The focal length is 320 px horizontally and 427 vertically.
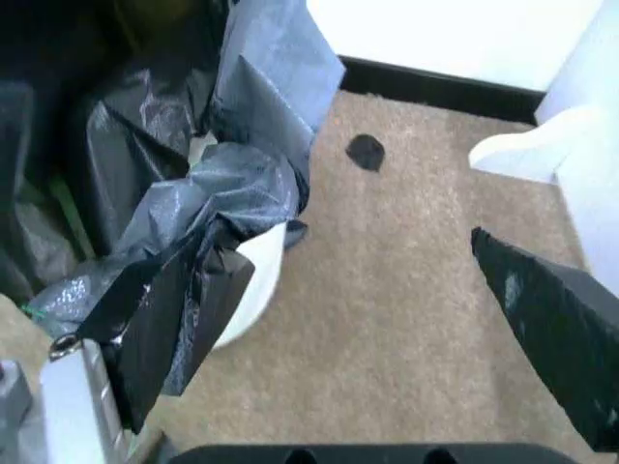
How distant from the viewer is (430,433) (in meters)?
0.361

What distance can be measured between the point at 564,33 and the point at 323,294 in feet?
1.660

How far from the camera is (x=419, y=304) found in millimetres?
433

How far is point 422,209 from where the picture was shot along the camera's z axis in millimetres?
502

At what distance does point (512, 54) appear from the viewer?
0.534 m

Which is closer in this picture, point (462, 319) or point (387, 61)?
point (462, 319)

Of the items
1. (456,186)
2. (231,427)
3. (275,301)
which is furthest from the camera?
(456,186)

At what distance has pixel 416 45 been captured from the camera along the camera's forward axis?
541 millimetres

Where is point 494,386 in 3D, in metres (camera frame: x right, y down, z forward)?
(0.236, 0.144, 0.392)

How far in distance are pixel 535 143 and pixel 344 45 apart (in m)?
0.339

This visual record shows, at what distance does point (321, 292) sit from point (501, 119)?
18.01 inches

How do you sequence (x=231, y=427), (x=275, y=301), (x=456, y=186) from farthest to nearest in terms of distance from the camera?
(x=456, y=186), (x=275, y=301), (x=231, y=427)

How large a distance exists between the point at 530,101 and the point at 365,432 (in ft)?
1.797

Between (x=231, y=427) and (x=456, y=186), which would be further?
(x=456, y=186)

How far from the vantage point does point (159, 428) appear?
33.5 centimetres

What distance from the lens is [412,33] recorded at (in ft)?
1.734

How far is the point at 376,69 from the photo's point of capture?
1.867ft

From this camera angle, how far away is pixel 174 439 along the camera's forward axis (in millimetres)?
332

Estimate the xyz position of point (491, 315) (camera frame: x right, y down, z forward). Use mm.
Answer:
(257, 85, 434)

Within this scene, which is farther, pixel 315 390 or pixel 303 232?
pixel 303 232

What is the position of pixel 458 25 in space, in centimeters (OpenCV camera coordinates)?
(25.0, -25.7, 51.3)

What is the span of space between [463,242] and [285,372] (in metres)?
0.310

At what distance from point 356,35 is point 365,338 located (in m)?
0.381
